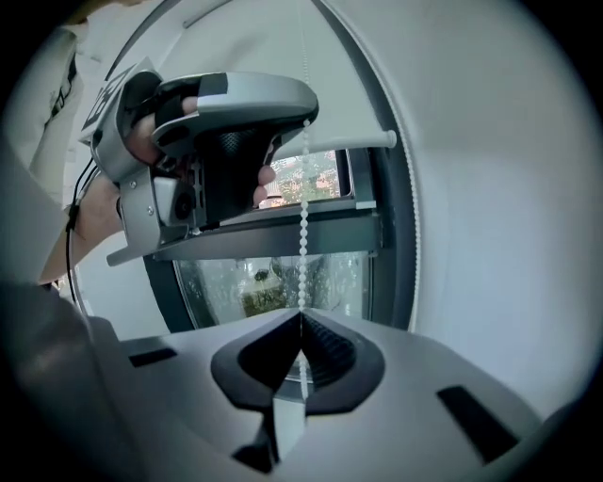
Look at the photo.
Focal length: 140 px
depth at the spot at (377, 290) ... 282 millimeters
camera depth of the spot at (413, 302) ... 179 millimeters
sensor-to-spot at (201, 177) distance ... 103 millimeters
the spot at (248, 255) depth ... 292 millimeters
